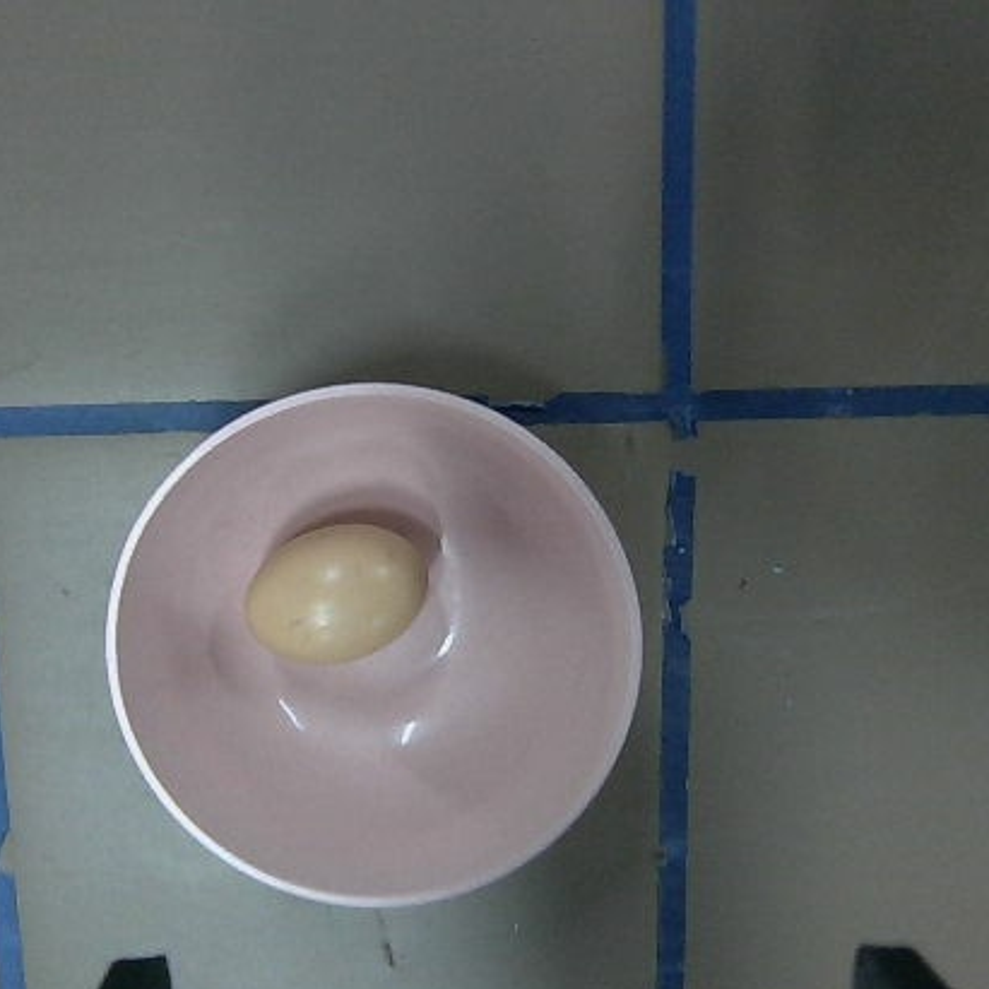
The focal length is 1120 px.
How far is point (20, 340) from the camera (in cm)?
36.0
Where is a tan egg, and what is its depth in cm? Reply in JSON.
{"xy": [340, 590], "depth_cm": 34.1}
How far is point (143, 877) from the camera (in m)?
0.397
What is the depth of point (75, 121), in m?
0.347
